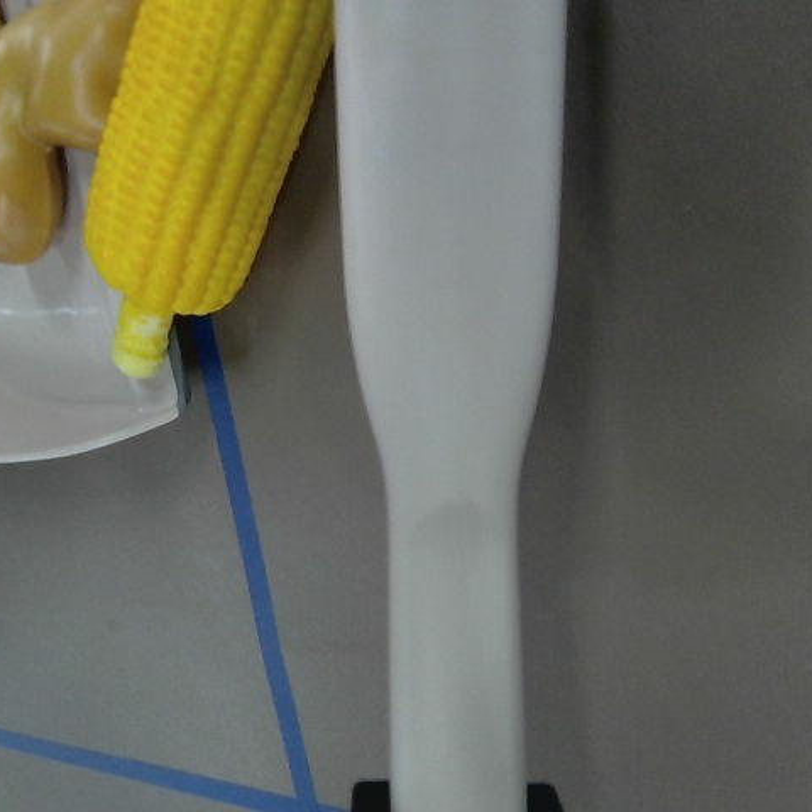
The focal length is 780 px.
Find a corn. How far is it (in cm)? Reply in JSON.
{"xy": [210, 109], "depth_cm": 19.2}
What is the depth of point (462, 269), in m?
0.118
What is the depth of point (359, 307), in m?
0.124
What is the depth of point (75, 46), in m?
0.225
